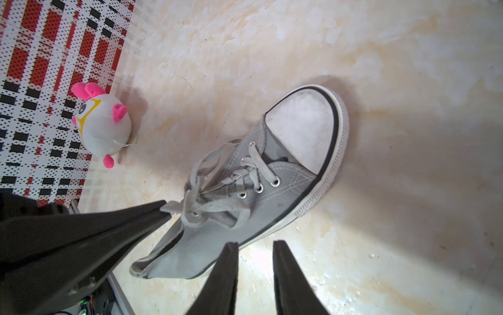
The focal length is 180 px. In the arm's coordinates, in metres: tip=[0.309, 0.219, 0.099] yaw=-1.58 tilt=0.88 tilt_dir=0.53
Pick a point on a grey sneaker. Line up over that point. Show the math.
Grey sneaker: at (275, 177)
Spot straight below the gripper: (303, 234)
Offset right in the image: about -0.009 m
Offset up in the image: about 0.047 m
Image right, in the arm's axes = (cos(yaw), sin(yaw)) = (cos(-1.58), sin(-1.58)) = (-0.009, -1.000)
Image up, in the arm's axes = (-sin(yaw), cos(yaw)) = (1.000, -0.009)
Move = offset right * image right + offset up * image up = -0.009 * (-0.009, -1.000) + 0.047 * (1.000, -0.009) = (0.047, 0.009) m
Goal = tip + move = (0.309, 0.219) + (0.047, 0.009) = (0.356, 0.228) m
Length of the move = sqrt(0.047^2 + 0.009^2) = 0.048 m
Lined up before moving (within 0.02 m)? 0.048 >= 0.02, so no
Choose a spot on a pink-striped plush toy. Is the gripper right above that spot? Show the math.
Pink-striped plush toy: at (102, 120)
Spot straight below the gripper: (303, 234)
Offset right in the image: about -0.370 m
Offset up in the image: about 0.173 m
Image right, in the arm's axes = (cos(yaw), sin(yaw)) = (cos(-1.58), sin(-1.58)) = (-0.009, -1.000)
Image up, in the arm's axes = (-sin(yaw), cos(yaw)) = (1.000, -0.009)
Move = offset right * image right + offset up * image up = -0.370 * (-0.009, -1.000) + 0.173 * (1.000, -0.009) = (0.176, 0.368) m
Goal = tip + move = (0.309, 0.219) + (0.176, 0.368) = (0.485, 0.587) m
Length of the move = sqrt(0.176^2 + 0.368^2) = 0.408 m
Lined up (within 0.02 m)? 0.408 >= 0.02, so no
